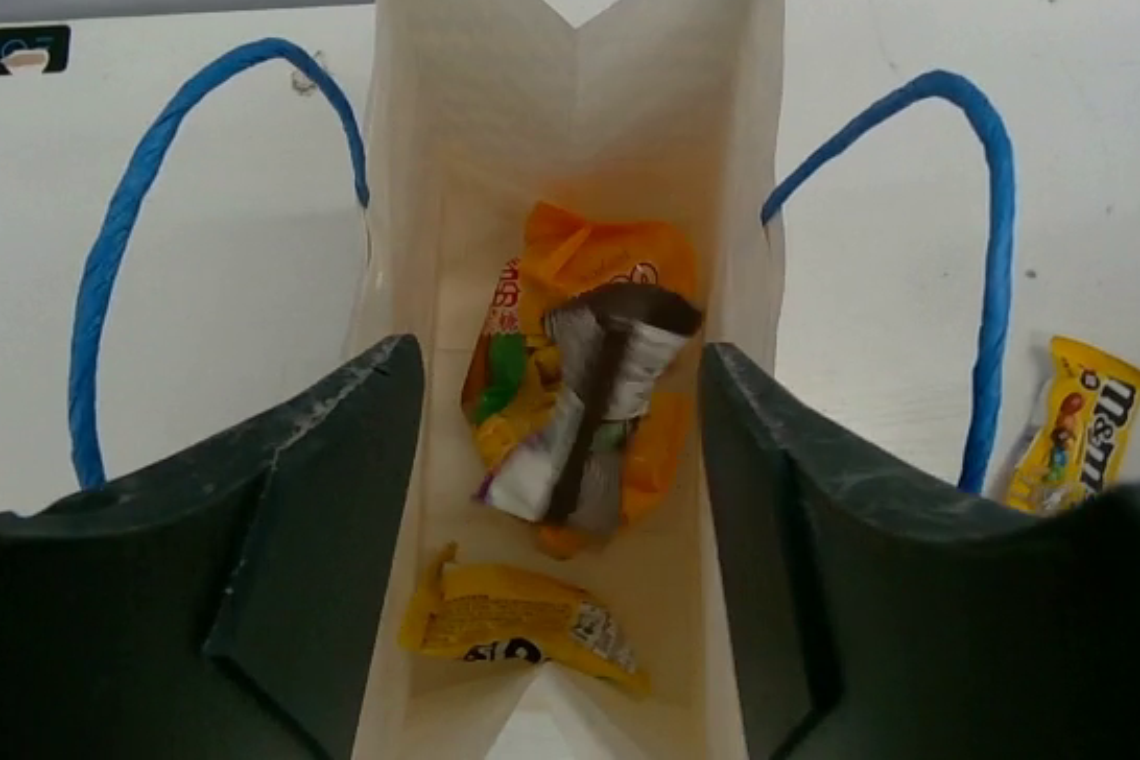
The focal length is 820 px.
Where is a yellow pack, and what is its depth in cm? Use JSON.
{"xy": [1072, 458], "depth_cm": 45.0}
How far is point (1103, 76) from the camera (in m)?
0.553
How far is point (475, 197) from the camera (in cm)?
42.4
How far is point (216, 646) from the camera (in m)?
0.071
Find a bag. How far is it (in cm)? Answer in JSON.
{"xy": [635, 113], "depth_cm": 32.0}
